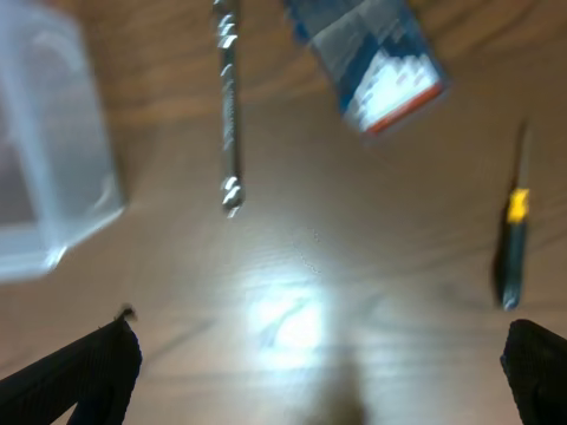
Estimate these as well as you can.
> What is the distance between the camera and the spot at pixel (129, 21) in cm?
30.9 centimeters
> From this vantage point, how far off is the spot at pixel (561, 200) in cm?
28.6 centimeters
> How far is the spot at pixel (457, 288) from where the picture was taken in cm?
32.0 centimeters
